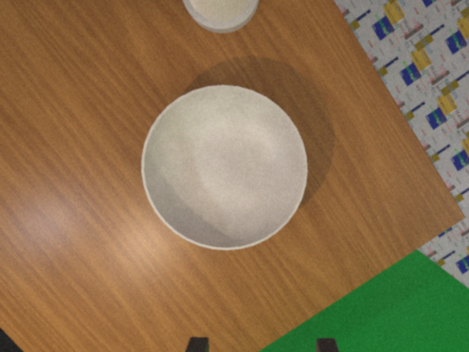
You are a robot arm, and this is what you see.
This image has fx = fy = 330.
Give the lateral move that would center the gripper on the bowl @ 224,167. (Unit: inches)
left by 2.0
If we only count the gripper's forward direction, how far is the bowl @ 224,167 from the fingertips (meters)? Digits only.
0.285
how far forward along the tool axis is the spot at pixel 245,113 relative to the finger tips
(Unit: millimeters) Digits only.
275
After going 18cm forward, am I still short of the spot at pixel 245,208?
yep
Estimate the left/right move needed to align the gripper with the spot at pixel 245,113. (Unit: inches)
left by 0.9
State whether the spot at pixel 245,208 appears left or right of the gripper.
left
